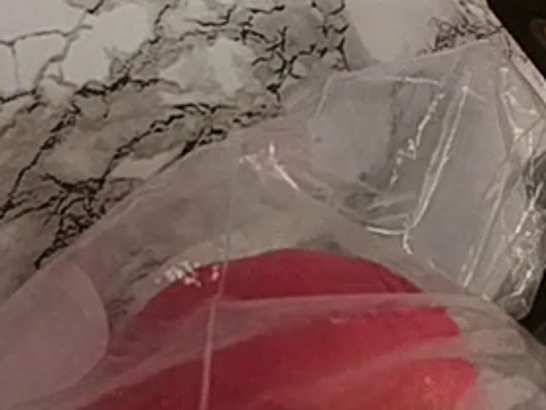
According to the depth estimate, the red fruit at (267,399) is one hundred one millimetres from the camera.
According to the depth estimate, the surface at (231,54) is one hundred eighty-seven millimetres from the camera.
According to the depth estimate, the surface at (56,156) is one hundred forty-two millimetres from the camera.
